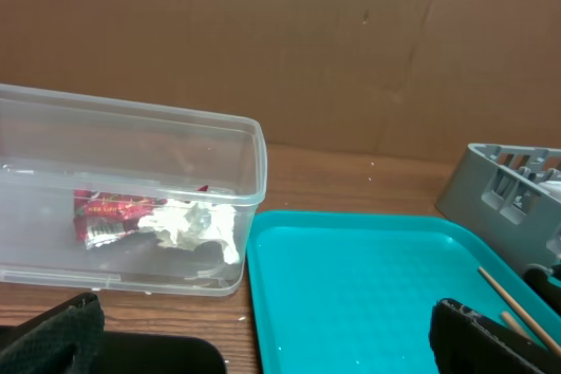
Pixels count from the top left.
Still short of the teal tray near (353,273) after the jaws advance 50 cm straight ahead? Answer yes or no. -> no
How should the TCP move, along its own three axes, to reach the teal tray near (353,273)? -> 9.0 cm to the right, 16.5 cm down, 21.7 cm forward
